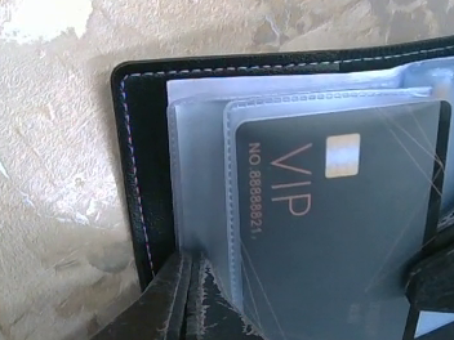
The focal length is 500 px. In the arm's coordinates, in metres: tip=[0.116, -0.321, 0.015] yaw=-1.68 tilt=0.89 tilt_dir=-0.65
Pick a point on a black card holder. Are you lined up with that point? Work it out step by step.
Black card holder: at (139, 81)
Where the gripper would land if lowered vertically: (182, 262)
Error right in the picture ≈ -0.019 m
Error up in the picture ≈ 0.052 m
Picture right, in the arm's axes = (cos(yaw), sin(yaw)) = (cos(-1.68), sin(-1.68)) = (-0.109, -0.994)
Picture up, in the arm's axes = (-sin(yaw), cos(yaw)) = (0.994, -0.109)
Move = error right · picture right + error up · picture up = -0.019 · (-0.109, -0.994) + 0.052 · (0.994, -0.109) = (0.054, 0.013) m
New position = tip + move = (0.116, -0.321) + (0.054, 0.013) = (0.170, -0.308) m
Distance to move = √(0.054² + 0.013²) = 0.056 m
Lined up (within 0.02 m)? 0.056 ≥ 0.02, so no
